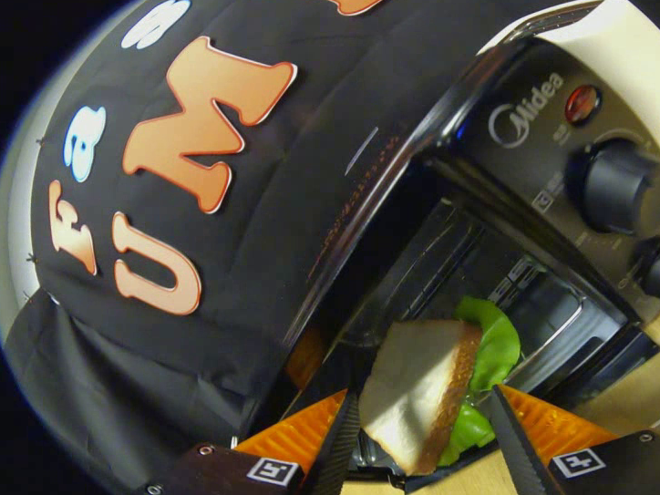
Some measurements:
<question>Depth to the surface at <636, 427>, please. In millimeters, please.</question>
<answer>Looks like 66 mm.</answer>
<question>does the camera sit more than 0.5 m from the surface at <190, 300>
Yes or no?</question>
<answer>yes</answer>
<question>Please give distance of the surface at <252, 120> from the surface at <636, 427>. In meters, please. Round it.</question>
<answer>Close to 0.65 m.</answer>
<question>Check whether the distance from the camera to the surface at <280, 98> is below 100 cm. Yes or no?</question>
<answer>yes</answer>
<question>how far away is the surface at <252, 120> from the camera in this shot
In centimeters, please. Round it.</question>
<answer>Depth: 49 cm.</answer>
